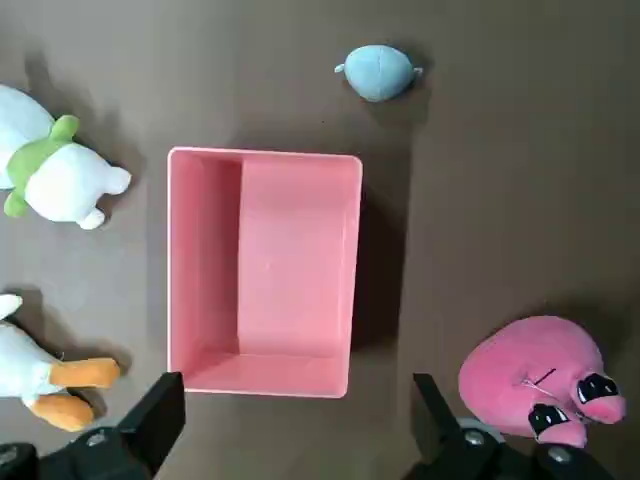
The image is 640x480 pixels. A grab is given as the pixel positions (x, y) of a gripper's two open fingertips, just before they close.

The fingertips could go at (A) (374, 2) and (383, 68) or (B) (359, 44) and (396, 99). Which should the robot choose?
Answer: B

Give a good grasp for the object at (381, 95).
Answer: [[351, 92], [407, 55]]

